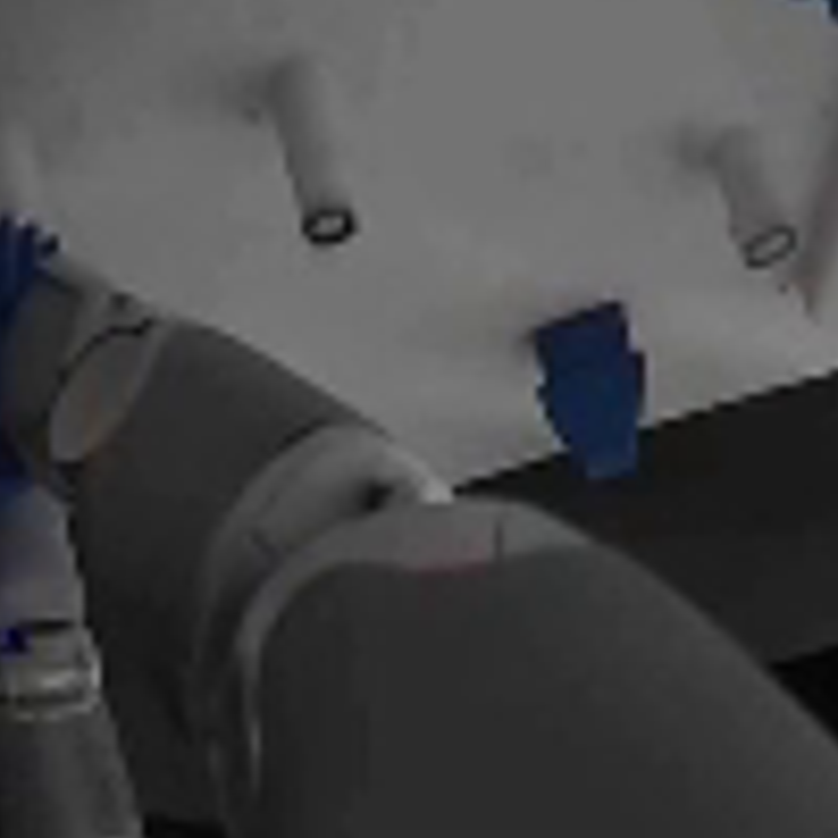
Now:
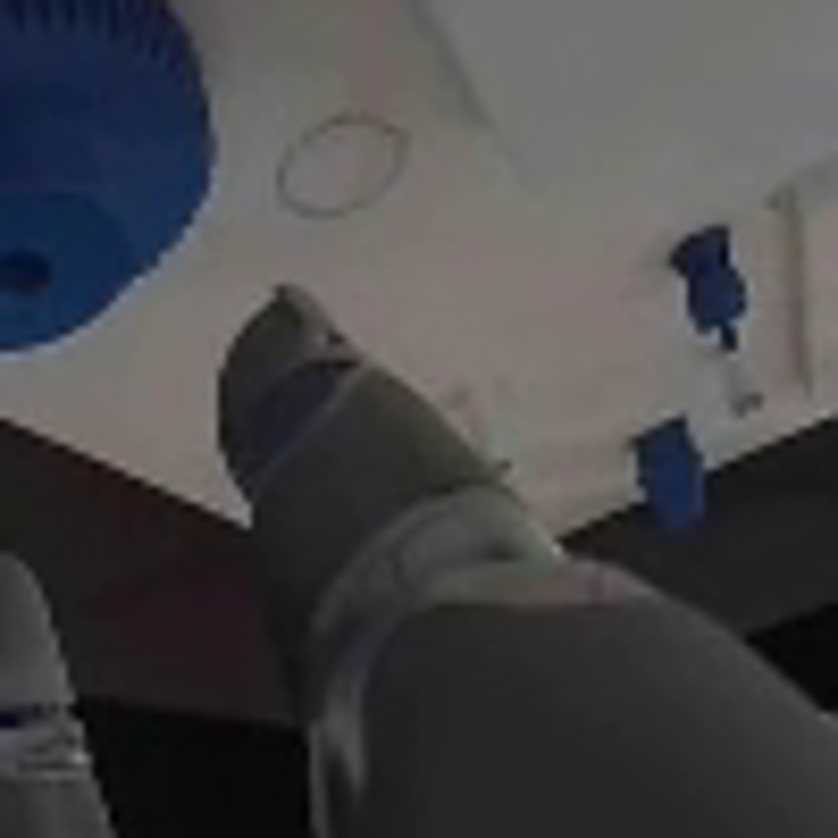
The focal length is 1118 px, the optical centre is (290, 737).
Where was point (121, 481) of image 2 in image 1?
out of view
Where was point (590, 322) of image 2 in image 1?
out of view
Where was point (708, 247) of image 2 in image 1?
out of view
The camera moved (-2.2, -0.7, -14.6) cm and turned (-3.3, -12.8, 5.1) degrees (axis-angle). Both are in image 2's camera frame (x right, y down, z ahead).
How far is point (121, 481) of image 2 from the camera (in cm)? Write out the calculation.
Same point in image 1: out of view, so can't triangulate
Depth by eye ≈ 27.3 cm
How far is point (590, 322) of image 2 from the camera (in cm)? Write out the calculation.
Same point in image 1: out of view, so can't triangulate
Depth by eye ≈ 25.6 cm
